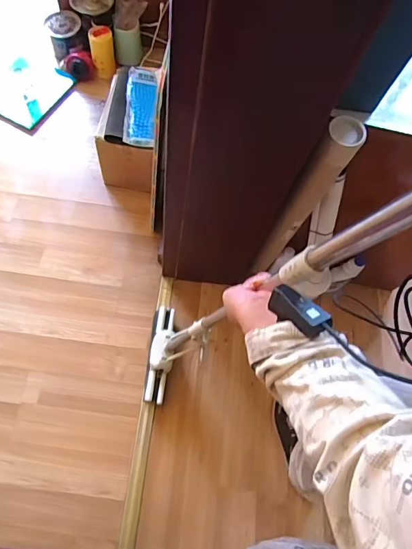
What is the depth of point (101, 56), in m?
1.37
